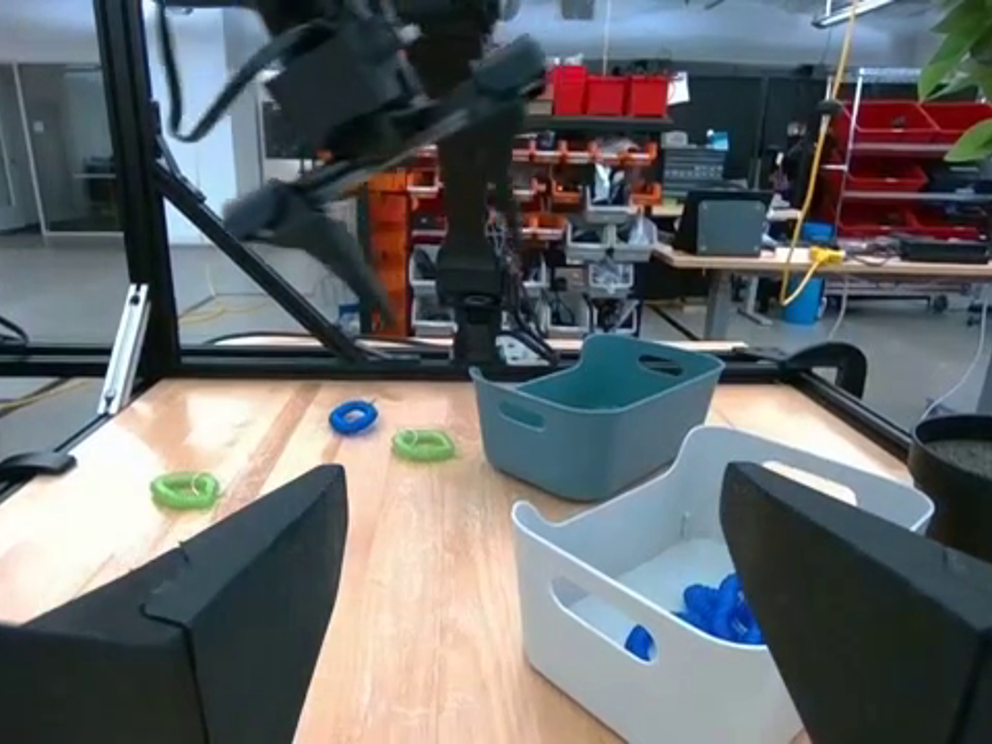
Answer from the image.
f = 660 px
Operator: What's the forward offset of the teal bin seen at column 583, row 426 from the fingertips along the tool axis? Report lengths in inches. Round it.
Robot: 13 inches
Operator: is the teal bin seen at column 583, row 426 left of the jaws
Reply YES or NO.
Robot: NO
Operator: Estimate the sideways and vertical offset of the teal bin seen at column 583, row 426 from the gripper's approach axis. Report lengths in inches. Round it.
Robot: right: 3 inches, down: 6 inches
